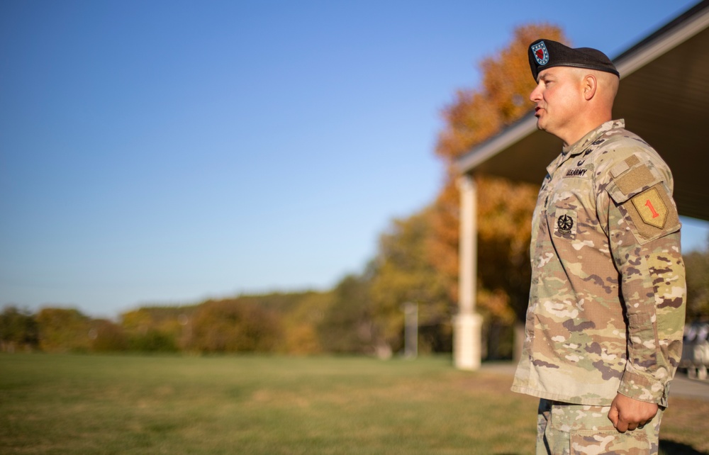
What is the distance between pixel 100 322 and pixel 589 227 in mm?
11815

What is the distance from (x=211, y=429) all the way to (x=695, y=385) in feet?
18.5

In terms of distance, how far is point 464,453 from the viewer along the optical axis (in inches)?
197

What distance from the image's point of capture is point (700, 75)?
7.27m

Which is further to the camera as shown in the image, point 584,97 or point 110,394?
point 110,394

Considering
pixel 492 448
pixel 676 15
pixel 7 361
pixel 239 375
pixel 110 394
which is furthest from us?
pixel 239 375

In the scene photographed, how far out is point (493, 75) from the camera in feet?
60.2

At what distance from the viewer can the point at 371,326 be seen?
6119cm

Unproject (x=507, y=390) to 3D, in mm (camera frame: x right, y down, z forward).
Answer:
(2298, 2436, 9180)

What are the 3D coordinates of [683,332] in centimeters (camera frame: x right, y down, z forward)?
(101, 32, 188)

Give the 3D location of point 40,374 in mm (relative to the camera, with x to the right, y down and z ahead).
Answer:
(-4783, 2238, 9328)

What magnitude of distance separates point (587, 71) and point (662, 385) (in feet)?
3.60

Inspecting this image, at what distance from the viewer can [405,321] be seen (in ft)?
159

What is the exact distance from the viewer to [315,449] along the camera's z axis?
5133mm

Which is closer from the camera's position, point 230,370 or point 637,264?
point 637,264

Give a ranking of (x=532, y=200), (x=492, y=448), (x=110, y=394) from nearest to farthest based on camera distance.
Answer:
(x=492, y=448) < (x=110, y=394) < (x=532, y=200)

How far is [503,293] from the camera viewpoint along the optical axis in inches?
755

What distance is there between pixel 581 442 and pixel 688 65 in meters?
6.57

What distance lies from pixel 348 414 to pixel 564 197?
547 centimetres

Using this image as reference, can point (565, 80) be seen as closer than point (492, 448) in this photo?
Yes

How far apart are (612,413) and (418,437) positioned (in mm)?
4015

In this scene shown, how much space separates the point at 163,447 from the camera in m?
5.07

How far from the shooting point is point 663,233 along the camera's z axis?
6.24 feet
